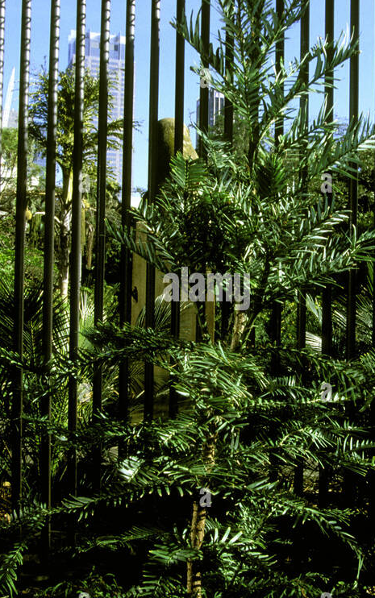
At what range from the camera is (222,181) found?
230 centimetres

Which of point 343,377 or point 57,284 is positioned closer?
point 343,377

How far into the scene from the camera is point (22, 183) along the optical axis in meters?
3.35

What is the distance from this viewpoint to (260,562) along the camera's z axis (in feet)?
6.97

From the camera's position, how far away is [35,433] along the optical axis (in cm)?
287

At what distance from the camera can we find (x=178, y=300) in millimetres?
2744

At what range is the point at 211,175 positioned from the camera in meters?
2.40

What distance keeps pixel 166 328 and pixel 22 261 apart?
843mm

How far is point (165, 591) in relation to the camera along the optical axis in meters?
2.01

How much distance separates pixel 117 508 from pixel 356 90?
7.54ft

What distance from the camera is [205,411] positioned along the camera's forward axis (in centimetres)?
211

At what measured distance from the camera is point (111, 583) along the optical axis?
3.31m

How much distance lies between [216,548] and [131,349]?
62cm

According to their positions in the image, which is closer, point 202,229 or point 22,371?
point 202,229

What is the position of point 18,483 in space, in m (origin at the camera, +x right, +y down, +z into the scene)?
(-0.73, 0.79, 3.13)

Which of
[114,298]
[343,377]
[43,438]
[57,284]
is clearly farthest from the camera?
[57,284]

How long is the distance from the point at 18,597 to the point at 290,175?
226 cm

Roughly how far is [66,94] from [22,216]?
9.98m

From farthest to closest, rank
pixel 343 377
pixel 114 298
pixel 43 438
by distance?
1. pixel 114 298
2. pixel 43 438
3. pixel 343 377

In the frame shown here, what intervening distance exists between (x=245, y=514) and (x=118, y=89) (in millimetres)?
13538

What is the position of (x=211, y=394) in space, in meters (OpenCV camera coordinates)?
(0.07, 0.27, 2.07)

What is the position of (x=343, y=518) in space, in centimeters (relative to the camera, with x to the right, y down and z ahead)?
(46, 65, 212)
